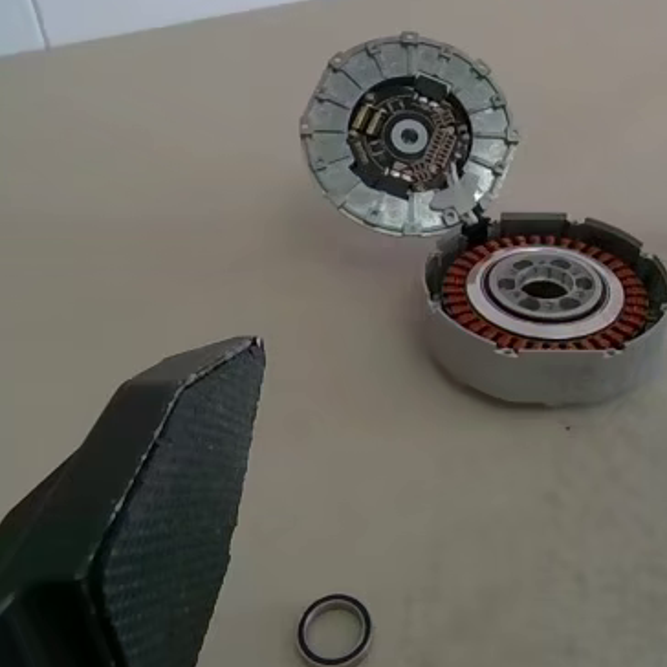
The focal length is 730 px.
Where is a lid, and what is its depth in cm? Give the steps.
Pixel: (407, 134)
Edge pixels: (315, 89), (500, 182)
Apparent span = sqrt((500 - 315)**2 + (182 - 89)**2) = 207 px
True span ~ 8.4 cm
Distance = focal length * true span / apparent span = 730 * 8.4 / 207 = 29.6 cm
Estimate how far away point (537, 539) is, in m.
0.21
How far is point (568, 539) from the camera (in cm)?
20.8
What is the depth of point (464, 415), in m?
0.25
